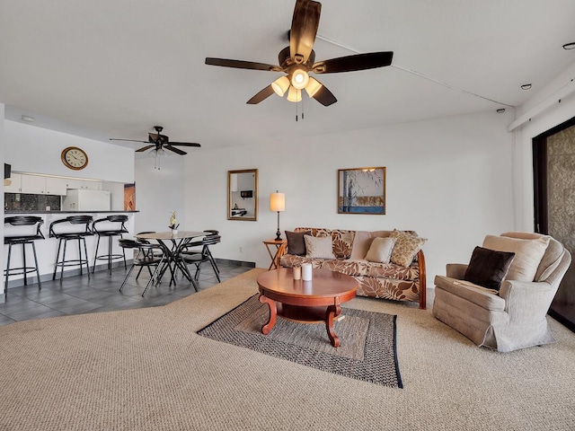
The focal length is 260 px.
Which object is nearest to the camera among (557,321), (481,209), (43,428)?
(43,428)

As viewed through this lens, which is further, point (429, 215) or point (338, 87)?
point (429, 215)

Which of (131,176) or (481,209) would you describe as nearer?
(481,209)

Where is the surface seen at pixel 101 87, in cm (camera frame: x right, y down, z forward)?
(-212, -146, 302)

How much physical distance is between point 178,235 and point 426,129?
13.6ft

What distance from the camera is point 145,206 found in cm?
768

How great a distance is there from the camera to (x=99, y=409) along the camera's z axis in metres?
1.53

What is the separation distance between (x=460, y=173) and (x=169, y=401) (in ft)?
14.5

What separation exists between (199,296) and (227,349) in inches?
59.8

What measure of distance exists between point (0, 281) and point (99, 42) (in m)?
3.19

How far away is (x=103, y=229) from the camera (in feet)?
17.1

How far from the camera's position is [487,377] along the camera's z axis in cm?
183

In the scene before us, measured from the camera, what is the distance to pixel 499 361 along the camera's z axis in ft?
6.66

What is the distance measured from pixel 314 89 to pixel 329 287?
5.79 ft

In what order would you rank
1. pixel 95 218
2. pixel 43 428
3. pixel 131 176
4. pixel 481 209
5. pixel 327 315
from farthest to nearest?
1. pixel 131 176
2. pixel 95 218
3. pixel 481 209
4. pixel 327 315
5. pixel 43 428

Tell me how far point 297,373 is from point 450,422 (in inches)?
36.3

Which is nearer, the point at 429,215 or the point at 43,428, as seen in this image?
the point at 43,428

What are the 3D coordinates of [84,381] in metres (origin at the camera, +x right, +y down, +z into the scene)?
(-1.36, 1.11, 1.77)

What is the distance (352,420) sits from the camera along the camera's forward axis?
1.45m

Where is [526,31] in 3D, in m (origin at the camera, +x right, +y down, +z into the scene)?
(1.88, -1.45, 2.08)

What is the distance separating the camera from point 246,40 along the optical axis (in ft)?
7.20

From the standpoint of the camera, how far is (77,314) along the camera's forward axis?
114 inches

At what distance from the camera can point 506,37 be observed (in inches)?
84.3
